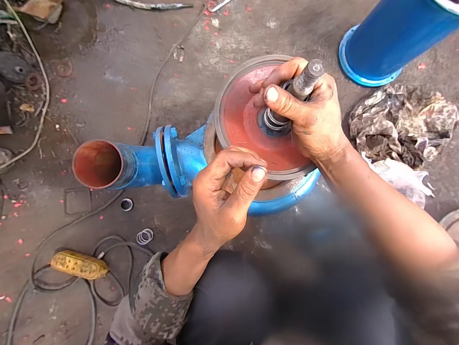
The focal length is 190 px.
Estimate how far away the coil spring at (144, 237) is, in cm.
67.1
